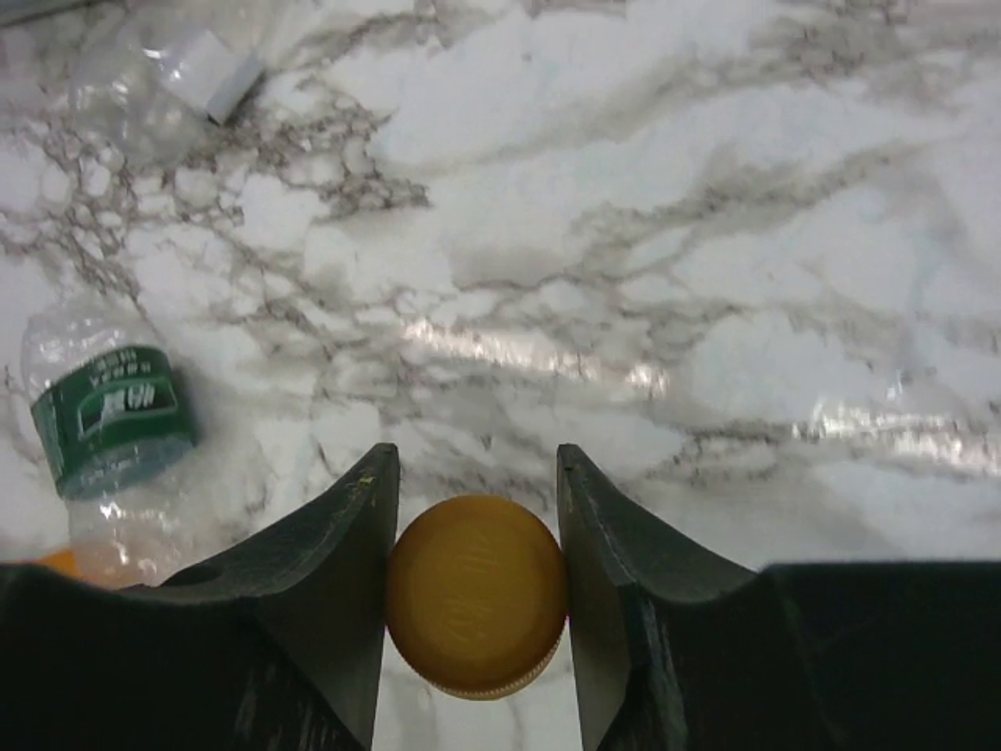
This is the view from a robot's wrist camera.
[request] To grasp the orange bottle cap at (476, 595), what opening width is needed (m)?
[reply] 0.034 meters.
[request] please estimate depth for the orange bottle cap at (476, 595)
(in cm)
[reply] 11.2 centimeters.
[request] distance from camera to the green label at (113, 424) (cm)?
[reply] 30.2 centimeters.
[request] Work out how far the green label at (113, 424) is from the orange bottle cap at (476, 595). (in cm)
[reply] 26.8 centimeters.
